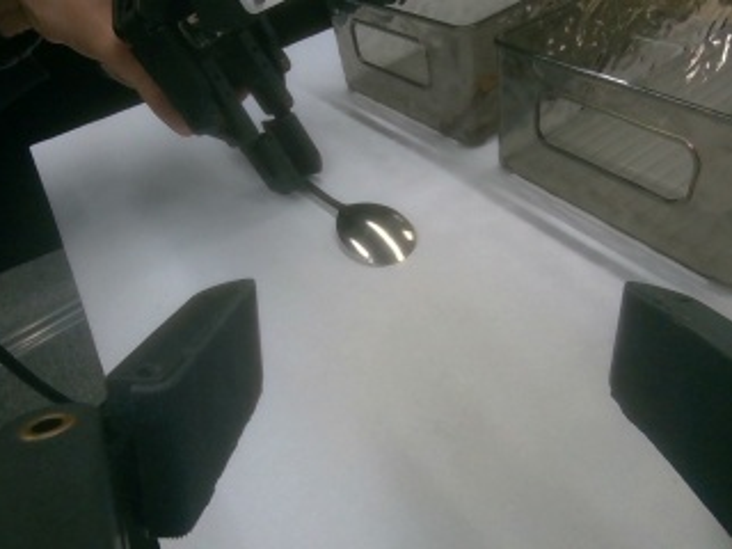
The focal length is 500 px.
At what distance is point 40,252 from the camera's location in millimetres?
1342

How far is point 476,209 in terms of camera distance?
0.912ft

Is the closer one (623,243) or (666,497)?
(666,497)

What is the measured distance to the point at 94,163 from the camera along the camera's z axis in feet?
1.29

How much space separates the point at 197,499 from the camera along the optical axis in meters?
0.07

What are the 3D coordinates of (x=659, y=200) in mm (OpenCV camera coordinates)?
(129, -33, 211)

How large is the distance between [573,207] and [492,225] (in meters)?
0.04

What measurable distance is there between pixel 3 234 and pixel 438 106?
1352 mm

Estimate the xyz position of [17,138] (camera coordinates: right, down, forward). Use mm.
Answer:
(-776, -304, 1142)

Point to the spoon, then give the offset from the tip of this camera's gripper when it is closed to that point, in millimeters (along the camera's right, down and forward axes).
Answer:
(376, 234), offset (-8, -29, 163)

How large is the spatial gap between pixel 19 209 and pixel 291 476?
136.5 cm

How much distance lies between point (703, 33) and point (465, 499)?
1.266 ft

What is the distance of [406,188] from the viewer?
30.4cm

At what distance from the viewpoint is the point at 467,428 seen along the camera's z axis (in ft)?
0.62

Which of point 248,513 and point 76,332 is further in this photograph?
point 76,332

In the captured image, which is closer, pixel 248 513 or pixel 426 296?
pixel 248 513

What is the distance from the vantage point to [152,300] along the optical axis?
275 mm

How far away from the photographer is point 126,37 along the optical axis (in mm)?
243
